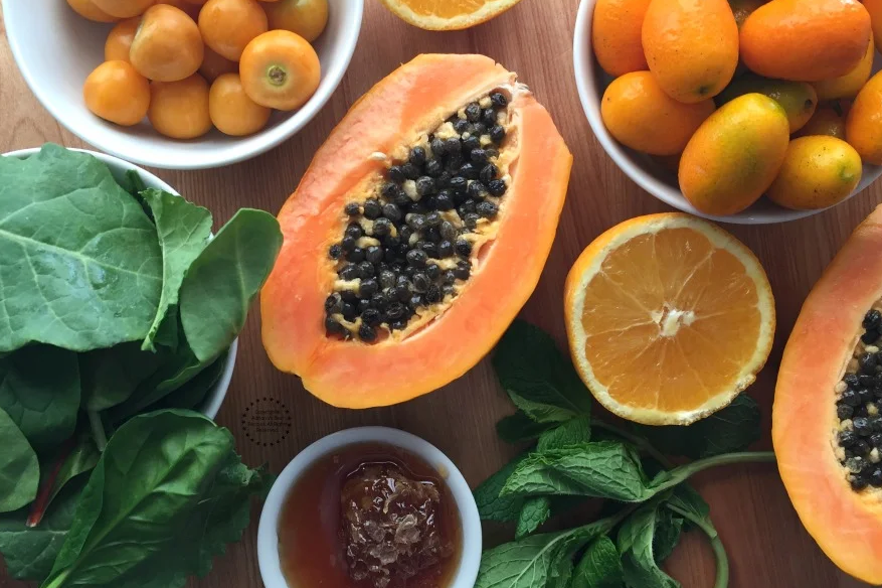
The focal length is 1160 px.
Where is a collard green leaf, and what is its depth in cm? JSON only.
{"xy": [155, 510], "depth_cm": 40.0}
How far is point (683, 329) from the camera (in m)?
0.46
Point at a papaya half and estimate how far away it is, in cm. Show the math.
Pixel: (414, 233)
Edge pixels: (318, 396), (511, 72)
Size in the image = √((511 - 318)² + (396 - 72)²) = 377 px
Physical size ≈ 14.2 cm
Distance from the camera = focal length · physical size / size in the image = 1160 · 14.2 / 377 = 43.7 cm
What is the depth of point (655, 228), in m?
0.45
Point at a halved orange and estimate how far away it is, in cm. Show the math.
Pixel: (668, 317)
Edge pixels: (652, 214), (686, 422)
Size in the image = √((686 - 652)² + (422 - 214)²) = 211 px
Physical size ≈ 8.3 cm
Distance from the camera = focal length · physical size / size in the image = 1160 · 8.3 / 211 = 45.6 cm
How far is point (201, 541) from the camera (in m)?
0.43
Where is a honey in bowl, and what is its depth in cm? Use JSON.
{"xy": [370, 538], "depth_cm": 45.4}
